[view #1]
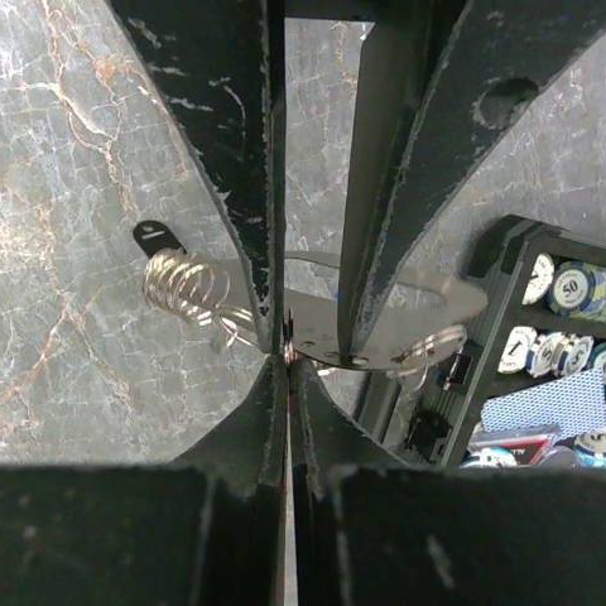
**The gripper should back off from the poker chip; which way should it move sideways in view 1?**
left

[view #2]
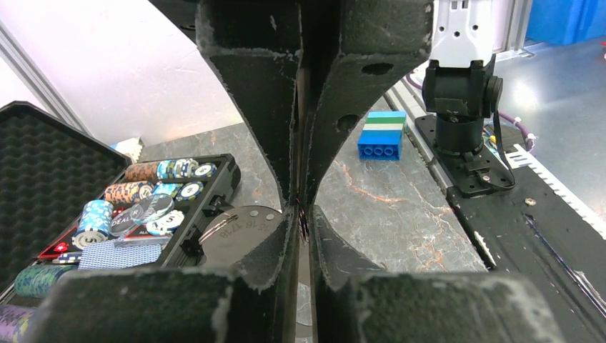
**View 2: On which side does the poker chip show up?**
left

